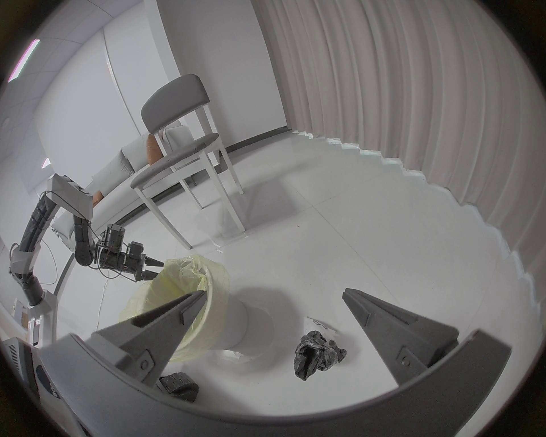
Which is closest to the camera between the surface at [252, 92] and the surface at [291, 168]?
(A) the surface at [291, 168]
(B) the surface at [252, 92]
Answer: A
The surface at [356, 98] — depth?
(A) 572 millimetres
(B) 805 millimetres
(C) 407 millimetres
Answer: B
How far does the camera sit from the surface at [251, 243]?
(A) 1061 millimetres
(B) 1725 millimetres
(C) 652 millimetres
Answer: C
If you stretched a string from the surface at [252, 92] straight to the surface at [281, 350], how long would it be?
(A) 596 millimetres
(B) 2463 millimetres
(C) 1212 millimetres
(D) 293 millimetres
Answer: B
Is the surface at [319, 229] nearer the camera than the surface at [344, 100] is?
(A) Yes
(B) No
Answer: A
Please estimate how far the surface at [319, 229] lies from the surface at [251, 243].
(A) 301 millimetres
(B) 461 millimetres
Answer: A
